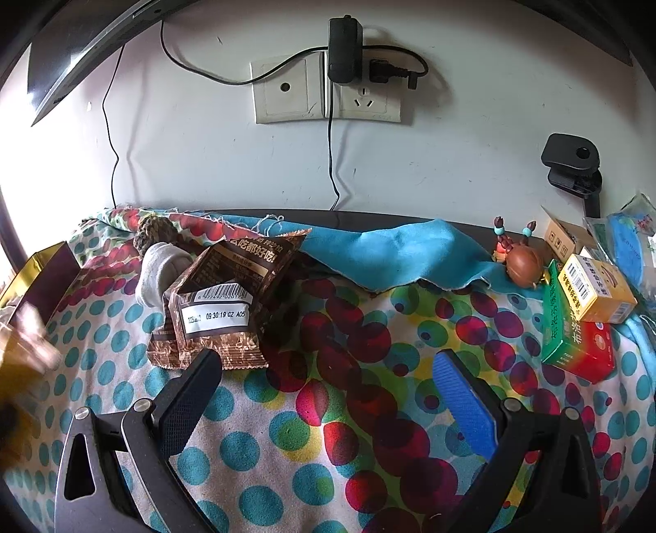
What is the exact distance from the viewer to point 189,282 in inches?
5.67

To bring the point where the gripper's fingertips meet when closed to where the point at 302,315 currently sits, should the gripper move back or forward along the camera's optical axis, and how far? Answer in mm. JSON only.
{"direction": "forward", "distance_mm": 42}

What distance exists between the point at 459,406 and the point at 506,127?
12.03 inches

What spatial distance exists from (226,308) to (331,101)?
0.24m

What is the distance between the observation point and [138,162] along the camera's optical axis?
0.994 feet

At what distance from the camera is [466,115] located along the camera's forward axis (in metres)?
0.21

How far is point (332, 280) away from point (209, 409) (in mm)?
135

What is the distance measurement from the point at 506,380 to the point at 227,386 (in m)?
0.19

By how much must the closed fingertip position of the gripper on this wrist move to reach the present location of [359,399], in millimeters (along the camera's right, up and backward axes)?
(17, -32, -2)

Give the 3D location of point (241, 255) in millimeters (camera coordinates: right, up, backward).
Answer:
(-61, 17, -172)

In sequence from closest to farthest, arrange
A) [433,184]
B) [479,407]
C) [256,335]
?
1. [479,407]
2. [256,335]
3. [433,184]

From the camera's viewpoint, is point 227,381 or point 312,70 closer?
point 227,381

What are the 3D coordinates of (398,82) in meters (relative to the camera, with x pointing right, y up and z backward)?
(0.074, 0.206, -0.199)

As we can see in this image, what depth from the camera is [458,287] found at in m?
0.18

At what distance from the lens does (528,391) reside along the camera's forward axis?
0.392 feet

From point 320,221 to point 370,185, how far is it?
0.252 feet

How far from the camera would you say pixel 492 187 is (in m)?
0.26

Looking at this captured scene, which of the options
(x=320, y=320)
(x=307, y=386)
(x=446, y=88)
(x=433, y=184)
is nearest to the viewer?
(x=307, y=386)

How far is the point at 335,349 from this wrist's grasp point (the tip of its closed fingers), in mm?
21

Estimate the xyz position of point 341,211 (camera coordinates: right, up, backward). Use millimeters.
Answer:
(19, 88, -323)

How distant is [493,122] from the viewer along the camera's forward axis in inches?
8.05

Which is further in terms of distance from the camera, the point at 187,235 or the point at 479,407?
the point at 187,235

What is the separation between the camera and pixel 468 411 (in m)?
0.07

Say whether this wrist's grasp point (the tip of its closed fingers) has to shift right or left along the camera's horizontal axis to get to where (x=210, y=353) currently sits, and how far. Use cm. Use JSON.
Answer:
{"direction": "left", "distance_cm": 5.2}

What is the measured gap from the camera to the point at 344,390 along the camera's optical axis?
129mm

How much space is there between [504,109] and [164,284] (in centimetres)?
39.2
